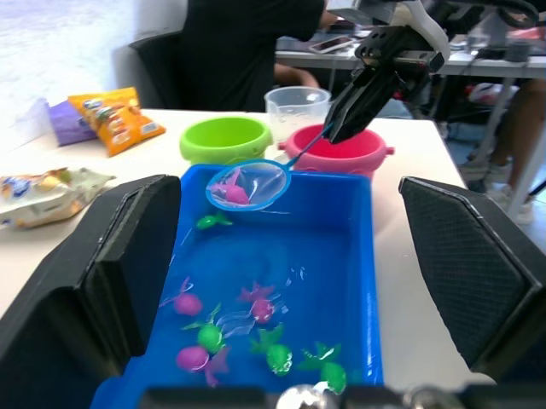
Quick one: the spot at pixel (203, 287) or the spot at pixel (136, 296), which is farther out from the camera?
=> The spot at pixel (203, 287)
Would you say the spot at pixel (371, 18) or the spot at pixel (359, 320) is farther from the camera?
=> The spot at pixel (371, 18)
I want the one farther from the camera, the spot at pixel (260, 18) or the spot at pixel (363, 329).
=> The spot at pixel (260, 18)
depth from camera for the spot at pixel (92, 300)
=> Approx. 0.056 meters
